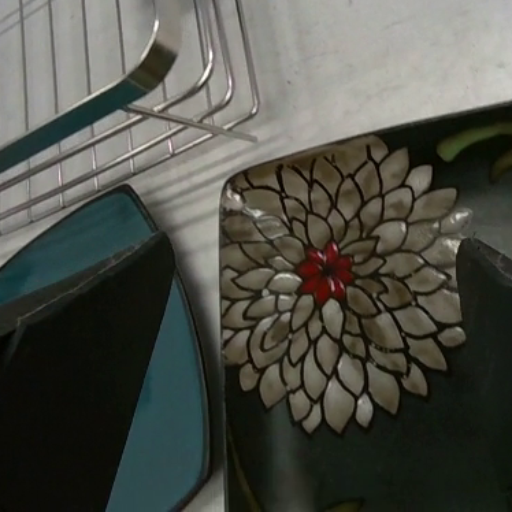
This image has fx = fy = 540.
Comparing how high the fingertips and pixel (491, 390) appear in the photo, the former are higher.
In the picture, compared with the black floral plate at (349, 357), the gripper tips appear higher.
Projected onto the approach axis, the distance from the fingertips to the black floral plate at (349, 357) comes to 0.5 inches.
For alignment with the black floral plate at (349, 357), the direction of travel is right.
